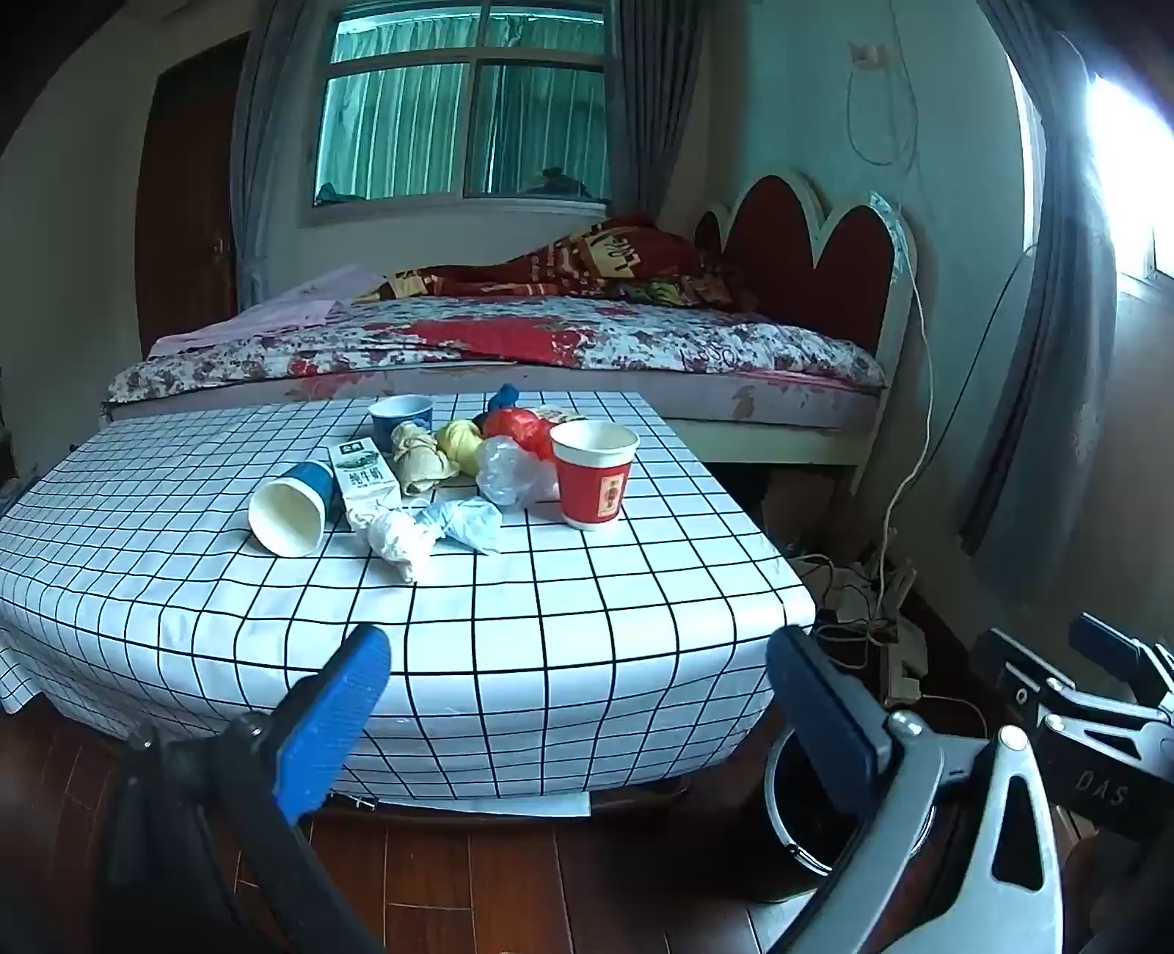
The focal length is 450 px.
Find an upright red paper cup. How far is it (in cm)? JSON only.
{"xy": [594, 473], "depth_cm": 35.2}
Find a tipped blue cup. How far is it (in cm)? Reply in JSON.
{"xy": [290, 509], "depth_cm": 32.1}
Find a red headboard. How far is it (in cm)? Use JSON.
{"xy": [807, 243], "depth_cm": 109.9}
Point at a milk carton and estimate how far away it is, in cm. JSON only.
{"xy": [364, 473], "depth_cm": 37.8}
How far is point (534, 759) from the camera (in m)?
0.342
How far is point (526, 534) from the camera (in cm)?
37.7
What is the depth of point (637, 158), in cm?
165.6
